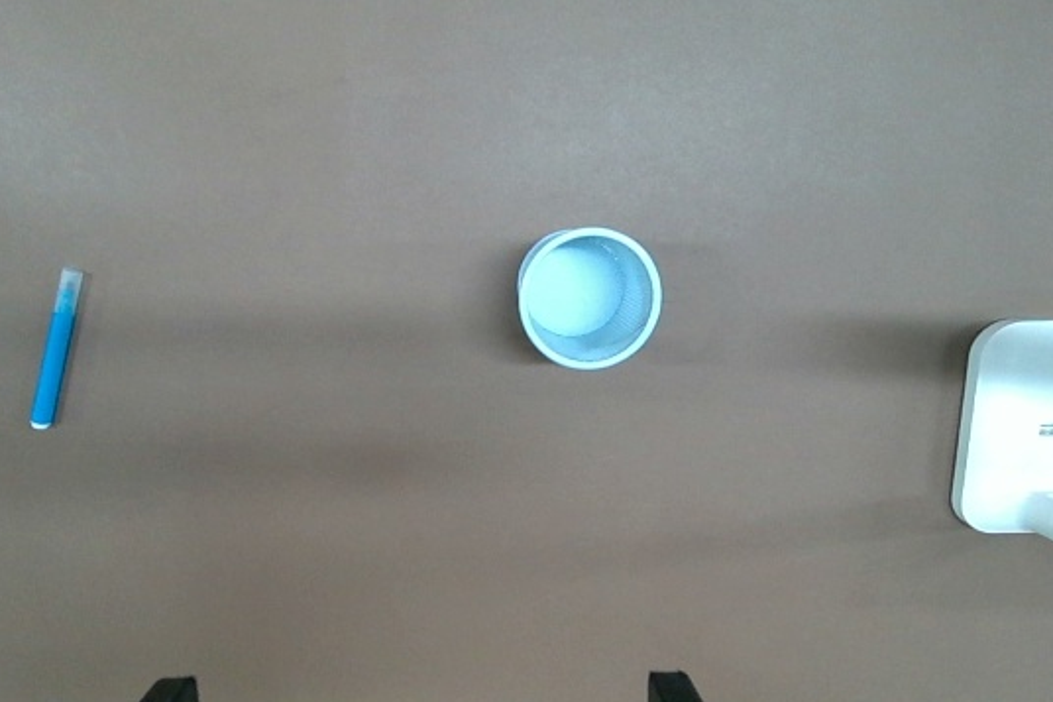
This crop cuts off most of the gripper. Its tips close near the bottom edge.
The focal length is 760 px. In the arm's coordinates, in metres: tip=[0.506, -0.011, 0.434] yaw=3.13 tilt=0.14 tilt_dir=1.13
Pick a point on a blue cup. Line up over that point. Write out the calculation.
Blue cup: at (590, 295)
Spot straight below the gripper: (488, 352)
Gap right in the image ~ 0.076 m
Gap up in the image ~ 0.044 m
Image right, in the arm's axes = (cos(yaw), sin(yaw)) = (cos(3.13), sin(3.13)) = (-1.000, 0.012)
Image up, in the arm's axes = (-sin(yaw), cos(yaw)) = (-0.012, -1.000)
Move = gap right * image right + gap up * image up = 0.076 * (-1.000, 0.012) + 0.044 * (-0.012, -1.000) = (-0.077, -0.043) m
Target = tip + move = (0.506, -0.011) + (-0.077, -0.043) = (0.429, -0.054) m
Length of the move = sqrt((-0.077)**2 + (-0.043)**2) = 0.088 m
Lined up before moving (within 0.02 m)? 0.088 >= 0.02, so no
